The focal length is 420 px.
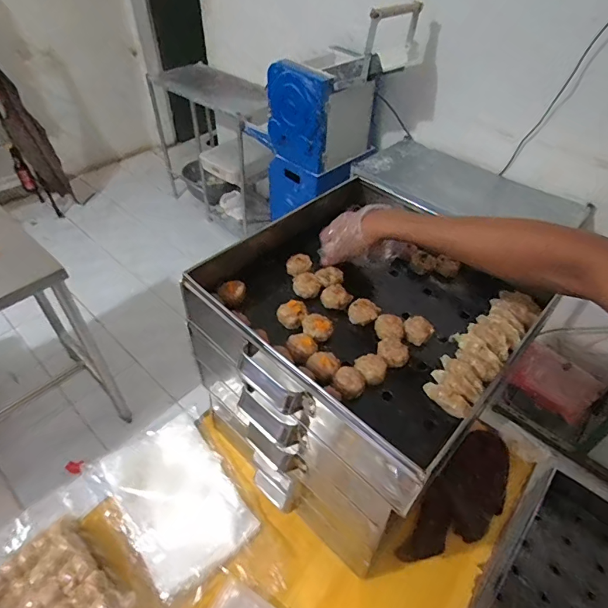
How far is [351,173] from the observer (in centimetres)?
157.3

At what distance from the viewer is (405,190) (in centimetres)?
155.7

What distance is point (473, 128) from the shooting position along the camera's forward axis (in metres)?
1.607

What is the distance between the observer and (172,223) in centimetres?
249.0

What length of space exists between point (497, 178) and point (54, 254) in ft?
7.500

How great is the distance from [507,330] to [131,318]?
1.849 meters

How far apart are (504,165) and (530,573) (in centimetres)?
137.7

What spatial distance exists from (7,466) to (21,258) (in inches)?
33.91

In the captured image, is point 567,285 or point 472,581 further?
point 472,581

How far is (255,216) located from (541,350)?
1761 mm

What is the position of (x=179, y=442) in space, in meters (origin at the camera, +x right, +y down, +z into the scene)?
(-0.246, 0.274, 0.839)

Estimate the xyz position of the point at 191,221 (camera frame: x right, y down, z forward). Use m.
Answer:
(-0.682, -0.502, 2.518)

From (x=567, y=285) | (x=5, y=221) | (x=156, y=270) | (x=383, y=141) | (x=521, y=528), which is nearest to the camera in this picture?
(x=567, y=285)

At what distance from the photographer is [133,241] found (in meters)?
2.373

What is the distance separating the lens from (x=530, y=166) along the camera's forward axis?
1.579 meters

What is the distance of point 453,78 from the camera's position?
1.470m

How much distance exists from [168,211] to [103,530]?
2.108 metres

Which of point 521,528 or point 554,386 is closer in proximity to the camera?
point 521,528

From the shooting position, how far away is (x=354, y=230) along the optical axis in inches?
23.98

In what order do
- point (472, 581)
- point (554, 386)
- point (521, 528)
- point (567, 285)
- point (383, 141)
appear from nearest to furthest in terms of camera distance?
1. point (567, 285)
2. point (472, 581)
3. point (521, 528)
4. point (554, 386)
5. point (383, 141)

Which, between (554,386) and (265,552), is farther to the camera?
(554,386)

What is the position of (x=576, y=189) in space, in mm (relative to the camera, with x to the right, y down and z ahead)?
(1022, -430, 1544)

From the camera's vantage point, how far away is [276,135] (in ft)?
5.603
